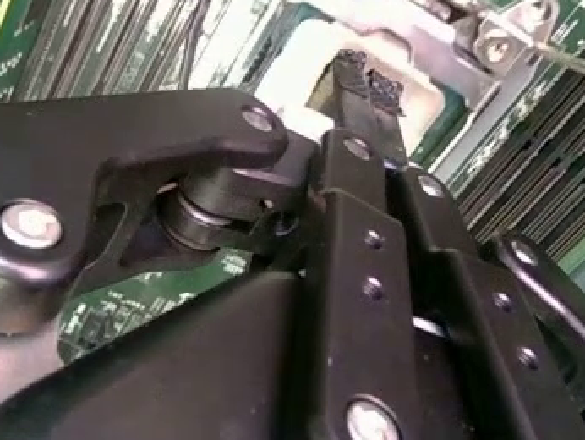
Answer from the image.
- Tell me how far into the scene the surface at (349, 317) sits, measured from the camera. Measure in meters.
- The surface at (349, 317) sits about 0.077 m away.
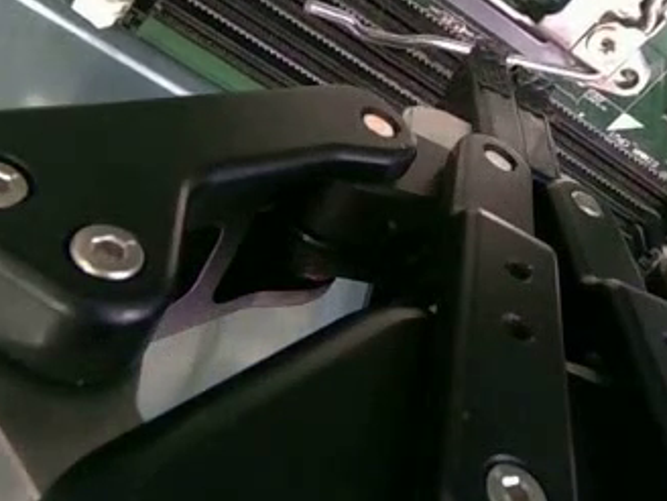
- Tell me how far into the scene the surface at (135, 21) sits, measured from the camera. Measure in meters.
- The surface at (135, 21) sits about 0.175 m away.
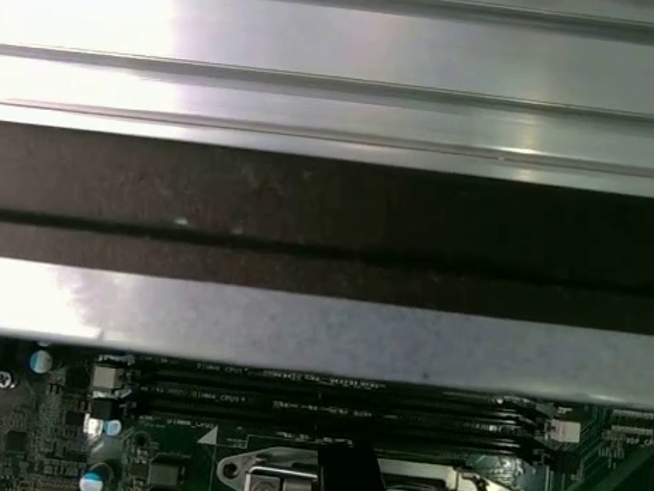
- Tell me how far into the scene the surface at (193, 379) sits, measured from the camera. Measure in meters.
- The surface at (193, 379) sits about 0.190 m away.
